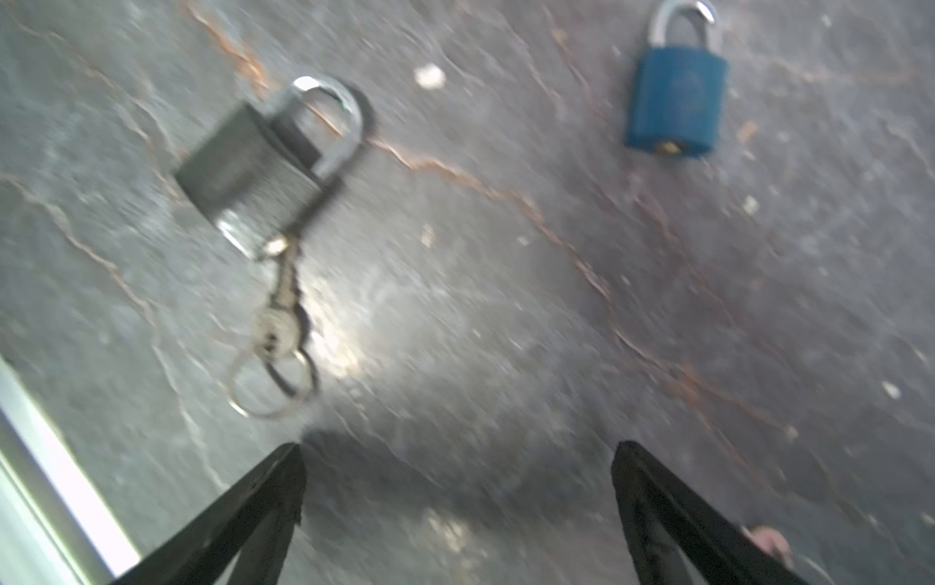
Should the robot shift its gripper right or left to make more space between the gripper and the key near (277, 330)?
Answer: Right
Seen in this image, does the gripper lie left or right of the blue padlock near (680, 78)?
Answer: Left
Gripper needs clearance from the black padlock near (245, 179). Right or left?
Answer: Right
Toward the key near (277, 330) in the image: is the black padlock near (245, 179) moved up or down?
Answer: Down
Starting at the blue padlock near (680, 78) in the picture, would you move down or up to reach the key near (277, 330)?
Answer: Down
